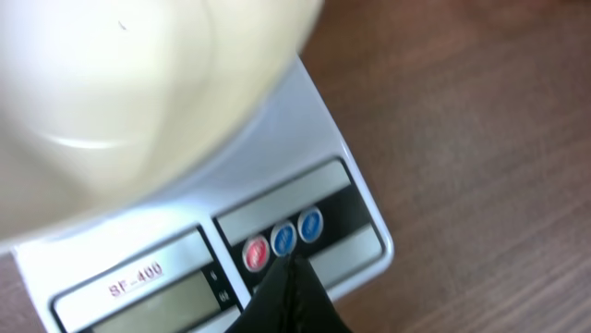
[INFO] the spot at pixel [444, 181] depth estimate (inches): 7.0
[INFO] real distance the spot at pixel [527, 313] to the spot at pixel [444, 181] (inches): 3.5
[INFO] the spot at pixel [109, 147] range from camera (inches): 4.9
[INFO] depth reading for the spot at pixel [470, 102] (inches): 7.4
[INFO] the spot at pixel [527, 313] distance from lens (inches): 6.7
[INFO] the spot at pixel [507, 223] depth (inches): 7.0
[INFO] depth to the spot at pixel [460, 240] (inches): 6.8
